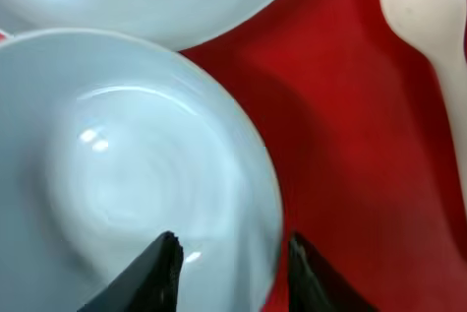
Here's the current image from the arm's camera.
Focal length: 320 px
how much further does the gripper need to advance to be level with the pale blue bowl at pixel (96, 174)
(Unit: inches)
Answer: 1.5 in.
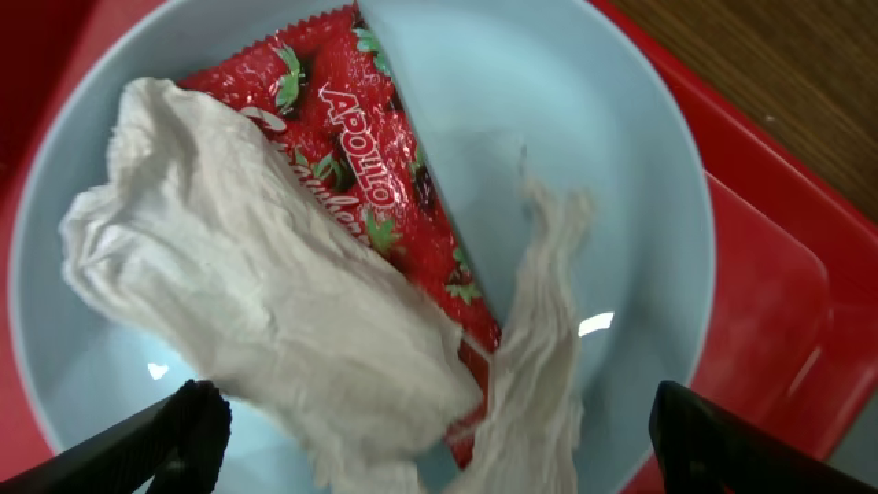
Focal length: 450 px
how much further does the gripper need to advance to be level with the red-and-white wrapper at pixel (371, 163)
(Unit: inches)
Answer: 2.0 in.
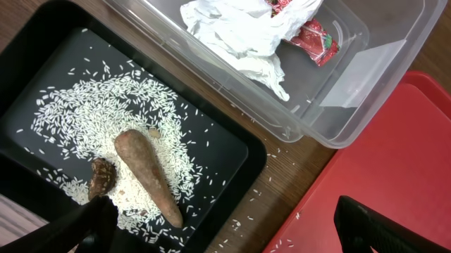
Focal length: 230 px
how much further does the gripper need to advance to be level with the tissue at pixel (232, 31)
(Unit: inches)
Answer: 8.0 in.
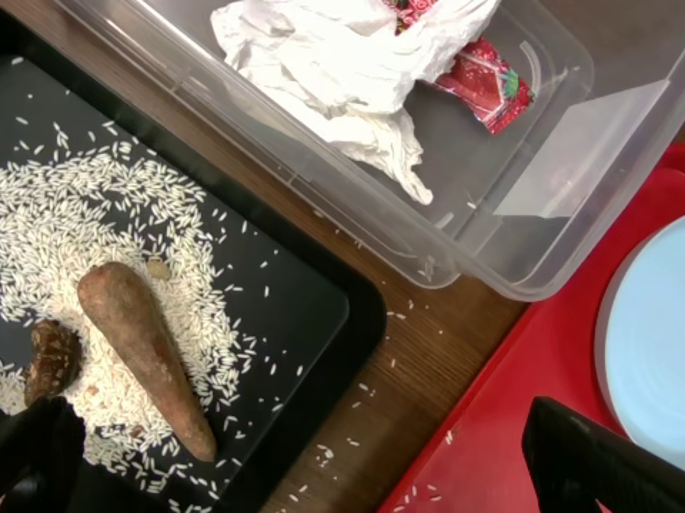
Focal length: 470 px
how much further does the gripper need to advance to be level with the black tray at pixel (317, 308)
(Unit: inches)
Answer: 6.6 in.
